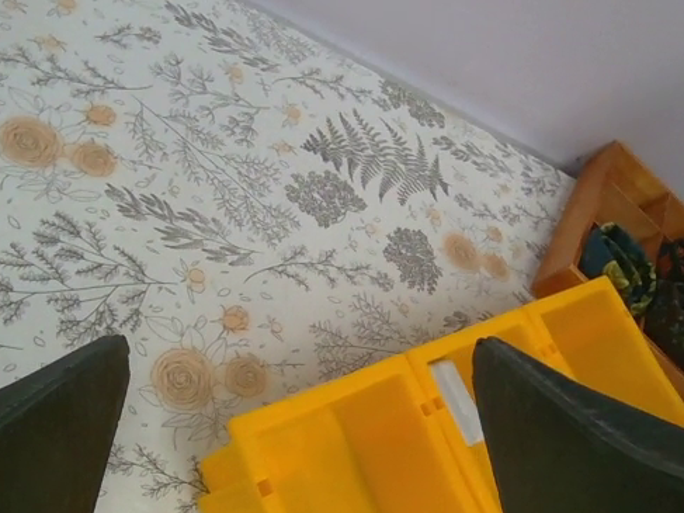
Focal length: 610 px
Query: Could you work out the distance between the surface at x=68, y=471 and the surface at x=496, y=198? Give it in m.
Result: ~0.556m.
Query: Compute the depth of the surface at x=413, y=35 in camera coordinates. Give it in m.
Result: ~0.606m.
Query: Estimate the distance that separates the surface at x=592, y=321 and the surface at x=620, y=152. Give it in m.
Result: ~0.290m.
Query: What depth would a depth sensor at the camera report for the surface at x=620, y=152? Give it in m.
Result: ~0.710m.
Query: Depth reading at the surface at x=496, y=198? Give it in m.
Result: ~0.616m.
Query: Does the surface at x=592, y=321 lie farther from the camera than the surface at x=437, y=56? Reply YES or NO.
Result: NO.
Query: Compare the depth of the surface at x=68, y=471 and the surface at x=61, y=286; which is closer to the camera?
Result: The surface at x=68, y=471.
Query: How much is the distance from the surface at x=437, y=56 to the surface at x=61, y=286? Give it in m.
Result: ~0.442m.
